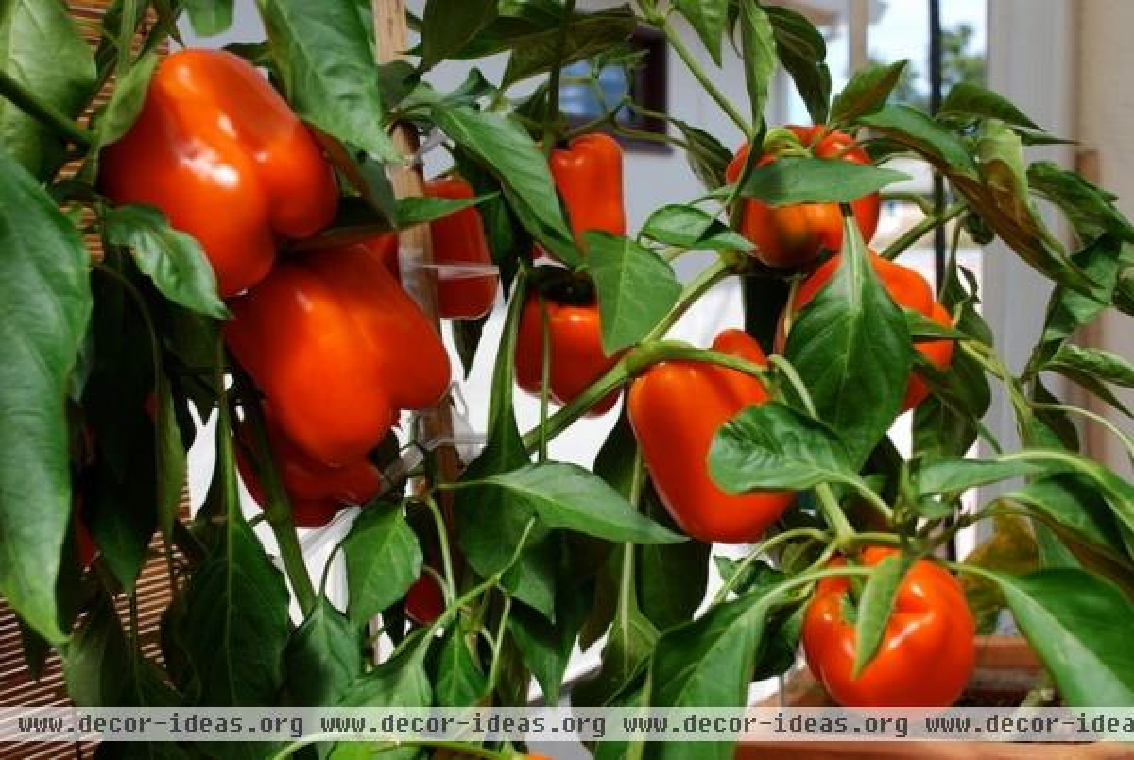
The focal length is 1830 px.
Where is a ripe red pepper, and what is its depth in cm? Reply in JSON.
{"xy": [223, 163], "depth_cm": 61.5}
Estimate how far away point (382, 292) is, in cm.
67.9
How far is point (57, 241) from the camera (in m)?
0.531
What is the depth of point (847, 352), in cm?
65.8
